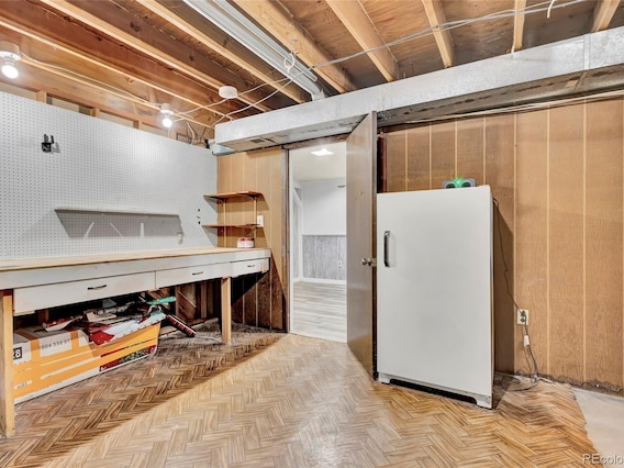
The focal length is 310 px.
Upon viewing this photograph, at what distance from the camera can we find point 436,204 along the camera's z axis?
222cm

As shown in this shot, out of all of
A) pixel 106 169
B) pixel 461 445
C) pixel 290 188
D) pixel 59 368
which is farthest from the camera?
pixel 290 188

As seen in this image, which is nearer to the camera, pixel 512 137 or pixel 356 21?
pixel 356 21

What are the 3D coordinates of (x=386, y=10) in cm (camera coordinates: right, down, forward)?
(48, -144, 205)

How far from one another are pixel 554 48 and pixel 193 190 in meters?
3.49

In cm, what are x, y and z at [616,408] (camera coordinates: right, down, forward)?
(198, 113, 212)

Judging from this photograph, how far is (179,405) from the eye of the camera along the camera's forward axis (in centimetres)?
207

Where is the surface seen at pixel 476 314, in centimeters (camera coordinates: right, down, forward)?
(108, 53, 211)

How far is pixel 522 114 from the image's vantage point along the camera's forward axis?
8.21 feet

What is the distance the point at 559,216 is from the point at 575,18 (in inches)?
53.2

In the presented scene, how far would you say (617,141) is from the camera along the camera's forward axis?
7.41 feet

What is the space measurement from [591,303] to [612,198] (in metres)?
0.76

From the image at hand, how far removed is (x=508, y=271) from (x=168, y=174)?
344cm

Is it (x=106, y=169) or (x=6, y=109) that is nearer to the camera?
(x=6, y=109)

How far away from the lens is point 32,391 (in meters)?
2.10

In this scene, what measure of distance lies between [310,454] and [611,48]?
2.88 metres

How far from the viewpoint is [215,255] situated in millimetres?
2993

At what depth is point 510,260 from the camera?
256 centimetres

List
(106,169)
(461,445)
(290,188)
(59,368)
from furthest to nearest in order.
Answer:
(290,188) > (106,169) > (59,368) > (461,445)

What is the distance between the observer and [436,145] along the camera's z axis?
9.15 feet

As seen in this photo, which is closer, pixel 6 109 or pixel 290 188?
pixel 6 109

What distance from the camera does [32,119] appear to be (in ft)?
7.86

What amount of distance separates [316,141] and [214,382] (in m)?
2.50
